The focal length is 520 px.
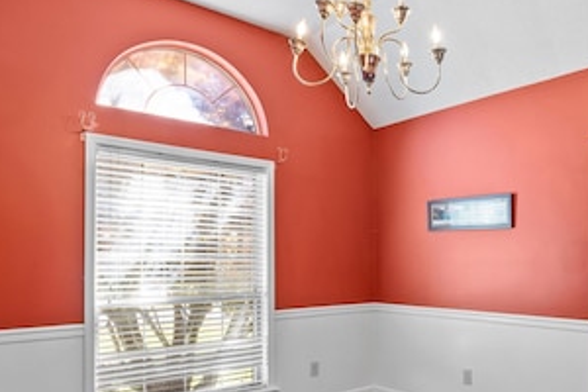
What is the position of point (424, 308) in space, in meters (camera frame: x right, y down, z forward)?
(1.15, 0.99, 4.37)

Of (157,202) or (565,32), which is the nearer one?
(565,32)

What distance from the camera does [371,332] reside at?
15.9 feet

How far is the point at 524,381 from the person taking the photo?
3.44 meters

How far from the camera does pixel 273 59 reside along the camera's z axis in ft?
15.0

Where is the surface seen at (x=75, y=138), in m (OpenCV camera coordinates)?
(-1.28, -0.33, 3.79)

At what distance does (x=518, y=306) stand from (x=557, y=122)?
1.37 meters

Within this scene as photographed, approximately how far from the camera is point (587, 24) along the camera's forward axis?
9.95 ft

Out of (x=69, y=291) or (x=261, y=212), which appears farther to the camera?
(x=261, y=212)

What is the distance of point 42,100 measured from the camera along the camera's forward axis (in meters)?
3.73

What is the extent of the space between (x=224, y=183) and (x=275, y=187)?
0.42 metres

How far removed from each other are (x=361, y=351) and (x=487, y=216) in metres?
1.80

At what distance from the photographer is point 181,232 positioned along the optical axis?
4042mm

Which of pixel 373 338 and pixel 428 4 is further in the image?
pixel 373 338

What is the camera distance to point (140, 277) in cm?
388

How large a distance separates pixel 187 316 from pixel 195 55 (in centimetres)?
195

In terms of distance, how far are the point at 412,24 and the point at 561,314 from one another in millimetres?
2335

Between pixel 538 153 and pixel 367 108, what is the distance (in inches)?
71.5

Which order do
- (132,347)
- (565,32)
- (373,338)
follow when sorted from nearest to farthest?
(565,32) < (132,347) < (373,338)

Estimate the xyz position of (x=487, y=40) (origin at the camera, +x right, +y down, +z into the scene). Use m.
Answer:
(1.37, -1.09, 3.58)

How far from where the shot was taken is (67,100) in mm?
3798

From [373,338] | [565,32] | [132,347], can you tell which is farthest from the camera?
[373,338]

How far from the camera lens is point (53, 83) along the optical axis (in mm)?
3778
